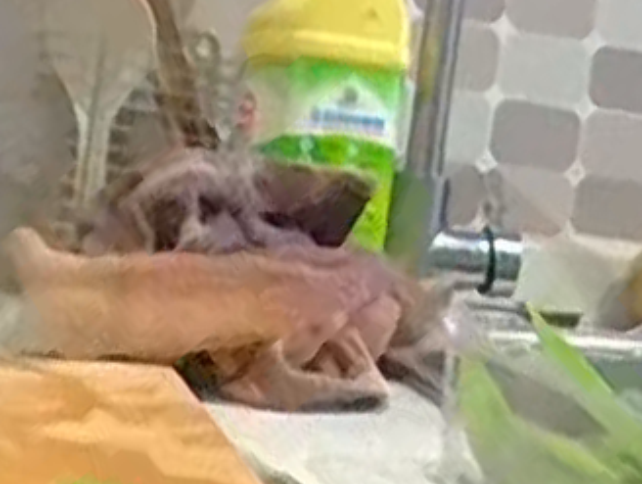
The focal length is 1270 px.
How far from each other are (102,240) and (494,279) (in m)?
0.277

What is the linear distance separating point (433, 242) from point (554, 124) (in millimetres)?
215

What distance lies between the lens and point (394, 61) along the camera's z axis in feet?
2.098

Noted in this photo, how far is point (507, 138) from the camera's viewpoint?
3.004 ft

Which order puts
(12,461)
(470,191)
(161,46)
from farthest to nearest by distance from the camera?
(470,191) → (161,46) → (12,461)

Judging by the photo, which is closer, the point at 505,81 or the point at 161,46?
the point at 161,46

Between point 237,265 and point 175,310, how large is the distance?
3.0 centimetres

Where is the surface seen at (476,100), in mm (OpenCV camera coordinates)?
(111, -101, 906)

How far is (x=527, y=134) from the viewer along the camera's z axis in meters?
0.919

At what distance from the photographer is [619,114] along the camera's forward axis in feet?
3.081

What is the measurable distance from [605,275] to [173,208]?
500 millimetres

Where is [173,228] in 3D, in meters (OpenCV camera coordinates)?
(-0.061, -0.006, 0.536)

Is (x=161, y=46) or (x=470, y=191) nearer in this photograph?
(x=161, y=46)

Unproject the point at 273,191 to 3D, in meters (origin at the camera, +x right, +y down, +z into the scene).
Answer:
(-0.021, -0.023, 0.567)

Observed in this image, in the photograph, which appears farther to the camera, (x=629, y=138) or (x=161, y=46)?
(x=629, y=138)

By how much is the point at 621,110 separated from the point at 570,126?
0.044 meters

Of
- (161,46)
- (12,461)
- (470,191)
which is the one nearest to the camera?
(12,461)

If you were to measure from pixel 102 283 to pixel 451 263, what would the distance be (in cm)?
29.2

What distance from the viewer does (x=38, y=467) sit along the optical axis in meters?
0.336

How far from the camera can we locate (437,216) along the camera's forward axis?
754 mm

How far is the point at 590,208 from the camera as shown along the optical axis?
0.947m

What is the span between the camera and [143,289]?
513mm

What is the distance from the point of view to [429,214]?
75.2 cm
